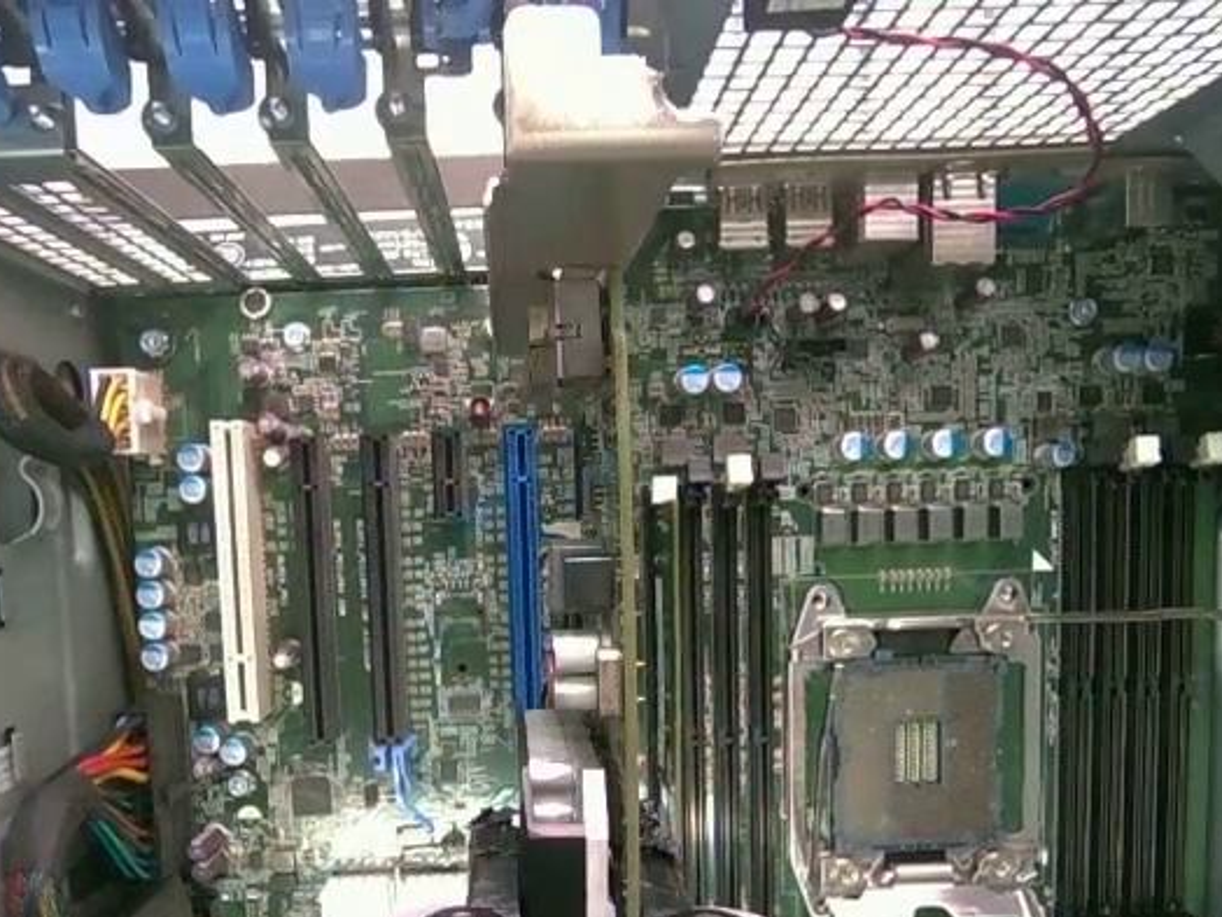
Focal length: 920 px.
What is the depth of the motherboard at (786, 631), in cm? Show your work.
True size ≈ 30.9 cm
Opposite edges: (145, 649), (1194, 620)
Size in the image = √((1194 - 145)² + (649 - 620)²) = 1049 px
Depth = focal length × true size / size in the image = 920 × 30.9 / 1049 = 27.1 cm
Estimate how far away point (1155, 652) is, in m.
0.271
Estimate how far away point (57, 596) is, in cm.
24.2
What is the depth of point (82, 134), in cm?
15.9
